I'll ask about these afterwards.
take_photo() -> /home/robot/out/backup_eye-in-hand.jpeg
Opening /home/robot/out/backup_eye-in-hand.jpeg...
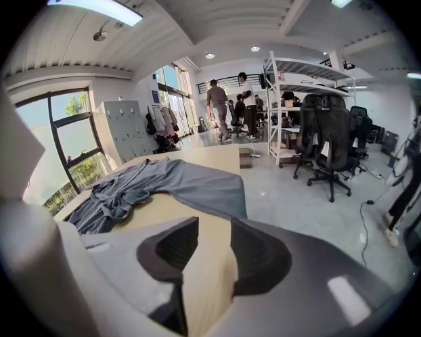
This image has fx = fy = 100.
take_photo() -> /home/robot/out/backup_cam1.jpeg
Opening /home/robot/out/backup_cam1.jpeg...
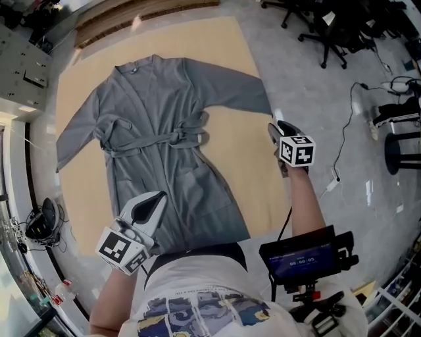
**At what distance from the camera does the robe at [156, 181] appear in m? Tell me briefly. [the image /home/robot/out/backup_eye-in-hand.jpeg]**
Maybe 0.340 m.

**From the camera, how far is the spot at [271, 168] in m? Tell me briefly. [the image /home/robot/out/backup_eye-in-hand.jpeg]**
Somewhere near 1.669 m.

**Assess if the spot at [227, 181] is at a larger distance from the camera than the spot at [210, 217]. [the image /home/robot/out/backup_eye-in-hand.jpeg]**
Yep.

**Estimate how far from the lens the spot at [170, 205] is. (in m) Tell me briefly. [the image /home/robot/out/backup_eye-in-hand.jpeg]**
Maybe 0.237 m.

